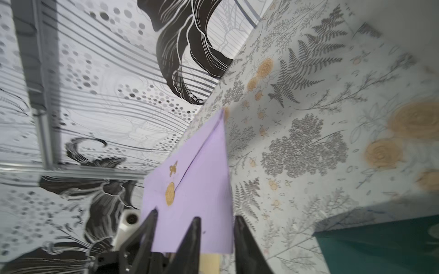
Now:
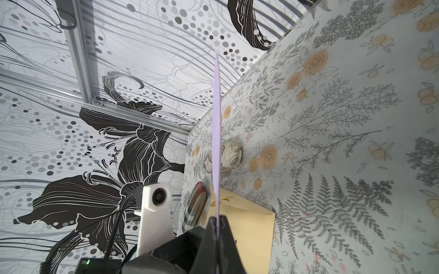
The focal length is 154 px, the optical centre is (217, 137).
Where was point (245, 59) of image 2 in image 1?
[188, 112]
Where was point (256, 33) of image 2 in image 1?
[191, 96]
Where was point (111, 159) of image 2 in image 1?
[75, 222]
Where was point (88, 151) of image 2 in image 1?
[49, 218]
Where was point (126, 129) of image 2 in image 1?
[90, 187]
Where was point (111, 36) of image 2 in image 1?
[76, 112]
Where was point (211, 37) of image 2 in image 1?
[160, 102]
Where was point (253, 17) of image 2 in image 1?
[186, 88]
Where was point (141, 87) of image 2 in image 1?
[104, 145]
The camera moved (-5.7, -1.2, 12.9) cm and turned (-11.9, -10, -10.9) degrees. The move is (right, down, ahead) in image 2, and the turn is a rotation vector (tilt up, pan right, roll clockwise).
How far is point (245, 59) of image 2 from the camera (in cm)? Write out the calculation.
Same point in image 1: (188, 112)
Lens distortion: small, but non-square pixels can throw off triangulation
Depth ≈ 43.7 cm
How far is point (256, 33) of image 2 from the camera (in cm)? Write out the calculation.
Same point in image 1: (191, 96)
Lens distortion: small, but non-square pixels can throw off triangulation
Depth ≈ 37.4 cm
